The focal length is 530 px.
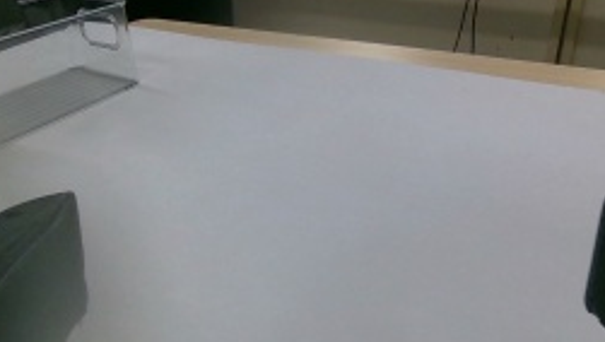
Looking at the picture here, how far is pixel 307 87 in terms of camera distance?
0.430 metres

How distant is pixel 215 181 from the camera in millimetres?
316

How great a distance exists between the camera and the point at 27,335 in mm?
71

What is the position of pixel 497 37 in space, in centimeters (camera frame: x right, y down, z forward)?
(55.1, -37.9, 149.8)

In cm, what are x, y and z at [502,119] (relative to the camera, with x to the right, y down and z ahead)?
(13.5, -3.5, 35.9)

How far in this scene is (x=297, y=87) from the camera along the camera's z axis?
43.1 cm

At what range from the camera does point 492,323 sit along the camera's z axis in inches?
8.24

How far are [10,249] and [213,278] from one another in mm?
175

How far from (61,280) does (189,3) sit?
142.9 cm

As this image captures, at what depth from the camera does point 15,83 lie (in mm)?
371

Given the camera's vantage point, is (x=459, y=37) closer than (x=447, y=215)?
No

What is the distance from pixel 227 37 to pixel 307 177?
0.350 metres

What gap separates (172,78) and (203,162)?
0.537 feet

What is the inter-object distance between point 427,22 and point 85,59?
1326mm

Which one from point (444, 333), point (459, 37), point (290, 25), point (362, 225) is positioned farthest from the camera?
point (290, 25)

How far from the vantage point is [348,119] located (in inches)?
14.83

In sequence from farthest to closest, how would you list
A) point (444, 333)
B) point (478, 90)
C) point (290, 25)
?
point (290, 25), point (478, 90), point (444, 333)

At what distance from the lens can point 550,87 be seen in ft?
1.301

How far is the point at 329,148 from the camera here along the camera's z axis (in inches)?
13.46

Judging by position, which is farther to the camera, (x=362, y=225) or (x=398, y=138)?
(x=398, y=138)

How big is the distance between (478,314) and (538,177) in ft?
0.381

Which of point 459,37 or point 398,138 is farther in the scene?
point 459,37

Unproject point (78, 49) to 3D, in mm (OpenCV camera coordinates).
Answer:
(-176, -95, 404)
